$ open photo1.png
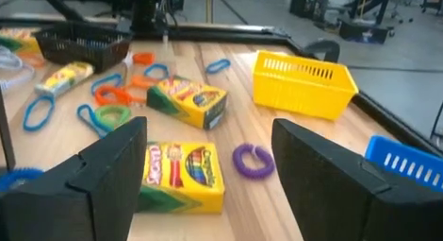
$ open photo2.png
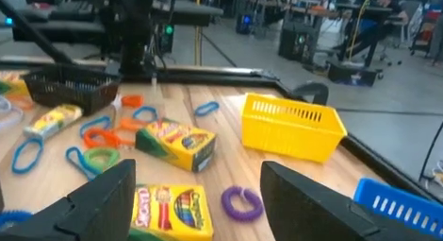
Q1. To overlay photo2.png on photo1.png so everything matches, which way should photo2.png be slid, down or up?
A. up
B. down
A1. A. up

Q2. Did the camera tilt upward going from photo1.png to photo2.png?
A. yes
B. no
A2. A. yes

